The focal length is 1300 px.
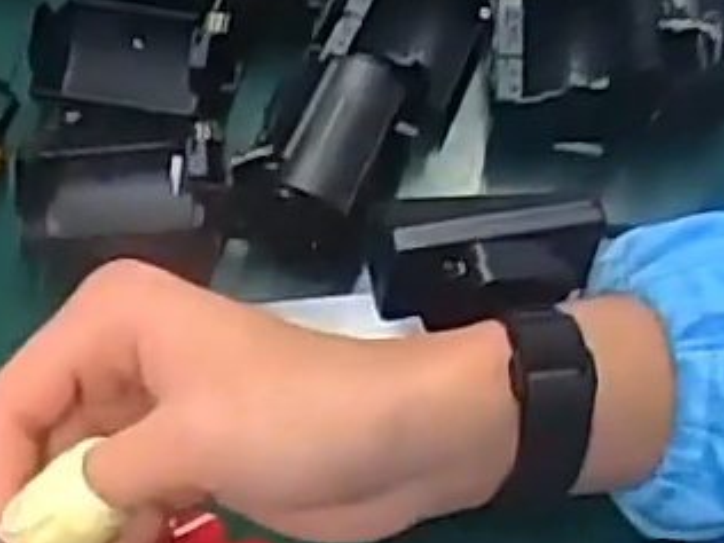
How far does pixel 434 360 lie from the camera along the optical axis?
35.5cm

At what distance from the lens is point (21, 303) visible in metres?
0.472

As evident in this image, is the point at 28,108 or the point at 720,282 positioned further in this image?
the point at 28,108

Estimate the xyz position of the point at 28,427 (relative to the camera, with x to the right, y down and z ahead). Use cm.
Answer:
(-8.9, 4.2, 34.7)

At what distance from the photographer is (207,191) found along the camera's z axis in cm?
44.4

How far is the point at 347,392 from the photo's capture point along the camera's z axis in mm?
336

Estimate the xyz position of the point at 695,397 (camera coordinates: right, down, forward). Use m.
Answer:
(0.096, 0.036, 0.373)

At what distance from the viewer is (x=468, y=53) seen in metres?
0.498

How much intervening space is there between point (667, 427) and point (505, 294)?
0.065 meters

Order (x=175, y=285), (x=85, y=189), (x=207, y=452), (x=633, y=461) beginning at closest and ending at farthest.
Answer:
(x=207, y=452)
(x=175, y=285)
(x=633, y=461)
(x=85, y=189)

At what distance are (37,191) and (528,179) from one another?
0.182 m

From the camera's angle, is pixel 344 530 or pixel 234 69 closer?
pixel 344 530

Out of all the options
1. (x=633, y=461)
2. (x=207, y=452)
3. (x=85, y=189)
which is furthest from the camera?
(x=85, y=189)

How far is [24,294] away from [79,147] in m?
0.059

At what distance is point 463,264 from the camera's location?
38.2cm

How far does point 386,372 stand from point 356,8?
0.192 m

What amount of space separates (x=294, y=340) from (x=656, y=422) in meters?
0.115

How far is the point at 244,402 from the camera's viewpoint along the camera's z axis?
1.057 feet

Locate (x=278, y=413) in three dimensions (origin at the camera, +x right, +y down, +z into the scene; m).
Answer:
(-0.021, 0.035, 0.323)

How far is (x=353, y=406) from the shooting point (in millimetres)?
336

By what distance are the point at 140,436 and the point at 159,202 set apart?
17.8 centimetres

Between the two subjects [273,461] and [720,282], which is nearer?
[273,461]

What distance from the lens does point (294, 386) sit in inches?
12.95
